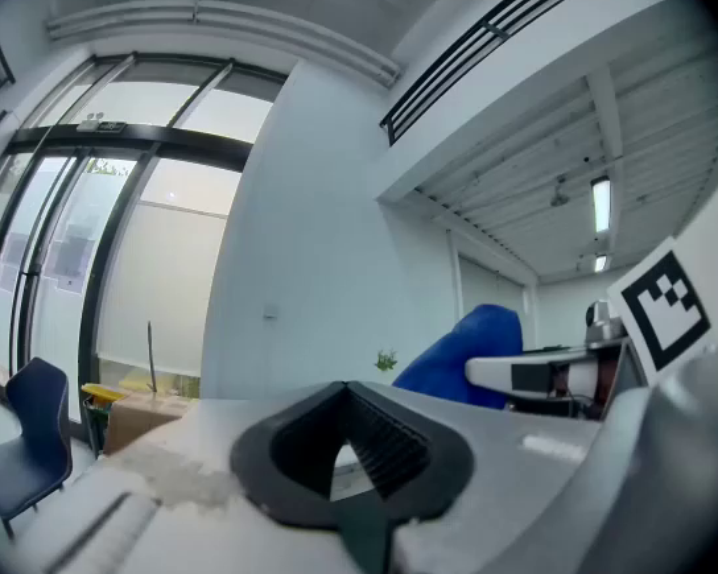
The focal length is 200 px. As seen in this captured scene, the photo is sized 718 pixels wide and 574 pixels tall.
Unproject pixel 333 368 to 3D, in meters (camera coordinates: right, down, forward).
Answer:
(-0.167, 0.553, 1.282)

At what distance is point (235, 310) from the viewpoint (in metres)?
1.033

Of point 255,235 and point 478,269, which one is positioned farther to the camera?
point 478,269

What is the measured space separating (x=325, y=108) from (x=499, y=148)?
1763 mm

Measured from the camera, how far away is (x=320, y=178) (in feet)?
4.870

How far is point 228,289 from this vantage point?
102.9 cm

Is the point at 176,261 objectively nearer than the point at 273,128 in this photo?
Yes

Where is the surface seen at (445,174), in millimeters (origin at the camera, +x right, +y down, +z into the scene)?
(857, -1081, 1717)

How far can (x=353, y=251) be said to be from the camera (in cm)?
153.2

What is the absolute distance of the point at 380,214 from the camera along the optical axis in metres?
1.763

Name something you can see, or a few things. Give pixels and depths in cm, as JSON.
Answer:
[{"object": "cloth", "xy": [466, 341], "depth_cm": 17.6}]

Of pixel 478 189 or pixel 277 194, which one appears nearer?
pixel 277 194

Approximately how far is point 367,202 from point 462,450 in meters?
1.844

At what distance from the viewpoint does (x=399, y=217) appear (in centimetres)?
189.1

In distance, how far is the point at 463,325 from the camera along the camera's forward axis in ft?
0.621

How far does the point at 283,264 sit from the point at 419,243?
1.364 metres

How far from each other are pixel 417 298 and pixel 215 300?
159.8 cm

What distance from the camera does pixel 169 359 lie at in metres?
0.988
